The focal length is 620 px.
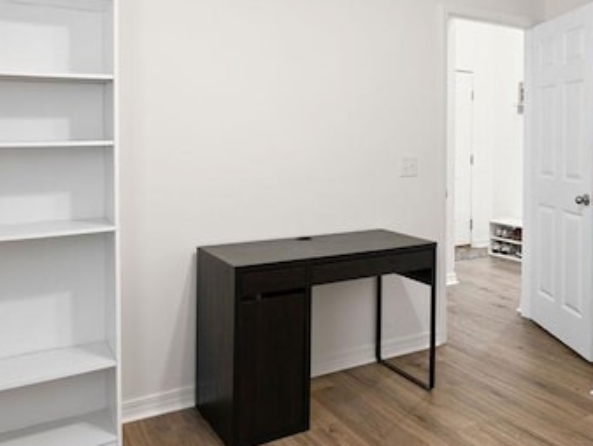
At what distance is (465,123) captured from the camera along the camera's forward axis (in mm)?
6668

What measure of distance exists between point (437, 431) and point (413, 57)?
2.10 meters

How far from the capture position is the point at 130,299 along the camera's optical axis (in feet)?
9.92

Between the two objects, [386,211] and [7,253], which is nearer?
[7,253]

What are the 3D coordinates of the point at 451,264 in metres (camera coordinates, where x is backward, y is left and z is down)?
(-5.33, -1.37, 0.36)

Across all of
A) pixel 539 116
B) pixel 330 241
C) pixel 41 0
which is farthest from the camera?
pixel 539 116

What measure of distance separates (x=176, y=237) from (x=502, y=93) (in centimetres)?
490

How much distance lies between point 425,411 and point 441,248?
49.9 inches

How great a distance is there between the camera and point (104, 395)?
3007 mm

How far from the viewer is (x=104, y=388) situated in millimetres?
3002

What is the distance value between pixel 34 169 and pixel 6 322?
634mm

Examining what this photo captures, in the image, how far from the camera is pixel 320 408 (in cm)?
311

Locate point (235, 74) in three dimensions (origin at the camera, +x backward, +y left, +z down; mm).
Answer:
(-3135, 297, -752)

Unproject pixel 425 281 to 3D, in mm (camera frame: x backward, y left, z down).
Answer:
(-3290, -696, 312)

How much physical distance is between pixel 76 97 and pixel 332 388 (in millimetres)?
1889

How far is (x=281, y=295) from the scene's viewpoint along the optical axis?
9.07 ft

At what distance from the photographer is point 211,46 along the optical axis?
306 centimetres

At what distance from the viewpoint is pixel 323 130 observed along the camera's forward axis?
134 inches

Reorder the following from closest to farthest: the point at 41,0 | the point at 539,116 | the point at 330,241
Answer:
the point at 41,0 → the point at 330,241 → the point at 539,116

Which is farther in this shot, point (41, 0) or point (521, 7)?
point (521, 7)

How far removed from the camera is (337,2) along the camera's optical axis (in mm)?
3351

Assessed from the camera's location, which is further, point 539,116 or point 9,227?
point 539,116

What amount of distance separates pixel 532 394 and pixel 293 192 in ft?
5.32
